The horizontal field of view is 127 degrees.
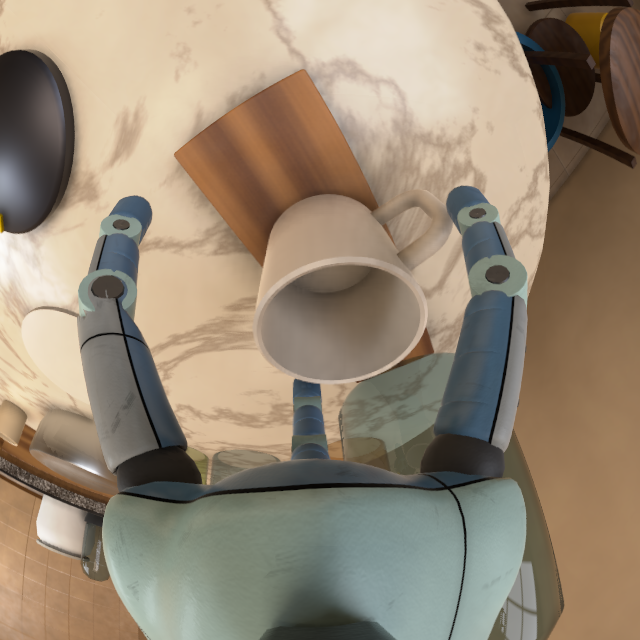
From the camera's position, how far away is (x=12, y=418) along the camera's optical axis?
38.8 cm

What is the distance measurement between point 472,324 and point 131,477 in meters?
0.082

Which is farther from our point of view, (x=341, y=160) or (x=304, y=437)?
(x=341, y=160)

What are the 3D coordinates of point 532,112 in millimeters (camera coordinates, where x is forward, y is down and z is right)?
(146, -170, 174)

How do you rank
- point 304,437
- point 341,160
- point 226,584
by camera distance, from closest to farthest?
1. point 226,584
2. point 304,437
3. point 341,160

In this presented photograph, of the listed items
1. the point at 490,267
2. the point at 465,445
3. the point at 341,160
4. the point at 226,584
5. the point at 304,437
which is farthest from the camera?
the point at 341,160

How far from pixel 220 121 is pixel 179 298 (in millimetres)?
171

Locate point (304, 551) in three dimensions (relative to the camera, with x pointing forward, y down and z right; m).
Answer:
(0.021, 0.021, -0.001)

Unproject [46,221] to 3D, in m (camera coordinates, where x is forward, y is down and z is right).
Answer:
(0.174, -0.094, -0.260)

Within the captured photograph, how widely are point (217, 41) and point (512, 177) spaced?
25.0cm

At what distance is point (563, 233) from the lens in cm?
86.9

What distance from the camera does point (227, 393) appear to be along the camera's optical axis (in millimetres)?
371

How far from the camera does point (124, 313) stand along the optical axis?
61 mm

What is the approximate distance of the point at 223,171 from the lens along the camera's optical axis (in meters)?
0.164

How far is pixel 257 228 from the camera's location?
196 mm

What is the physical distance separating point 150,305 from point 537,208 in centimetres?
39.7

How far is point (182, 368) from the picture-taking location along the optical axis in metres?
0.329

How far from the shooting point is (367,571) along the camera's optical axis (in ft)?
0.065

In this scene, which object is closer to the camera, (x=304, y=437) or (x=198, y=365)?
(x=304, y=437)

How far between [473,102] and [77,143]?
30.6 centimetres

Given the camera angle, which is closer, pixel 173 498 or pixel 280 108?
pixel 173 498

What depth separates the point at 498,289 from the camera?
0.065m

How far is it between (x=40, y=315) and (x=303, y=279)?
0.337m
